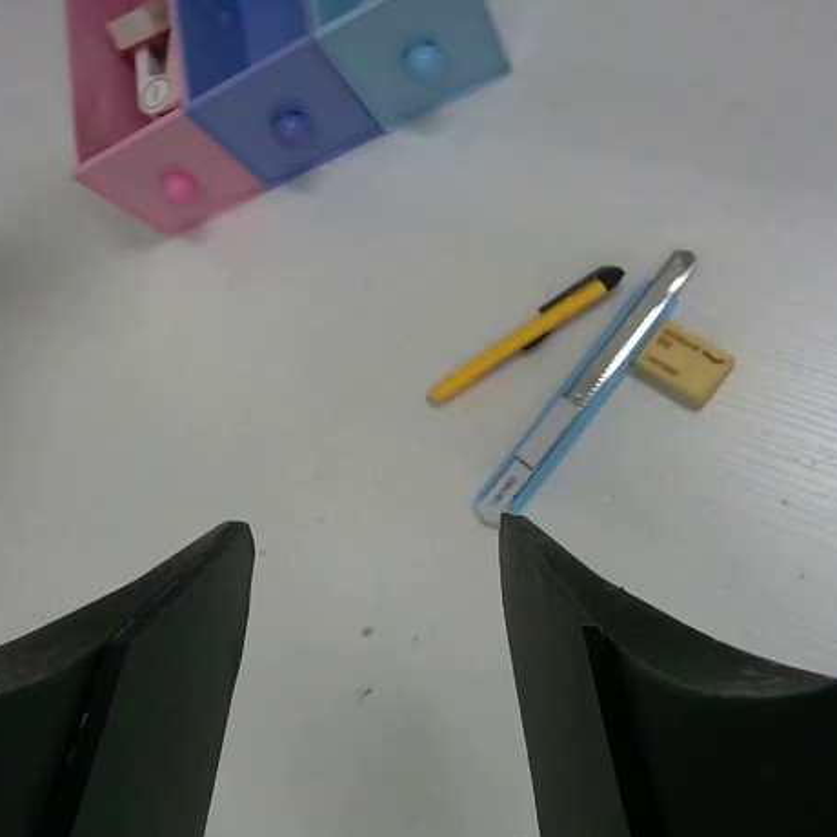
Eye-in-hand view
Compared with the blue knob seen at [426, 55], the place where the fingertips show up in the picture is lower.
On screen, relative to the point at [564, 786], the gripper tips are higher.
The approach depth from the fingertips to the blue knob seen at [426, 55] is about 10.7in.
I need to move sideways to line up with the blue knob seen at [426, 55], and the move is 0.7in to the right.
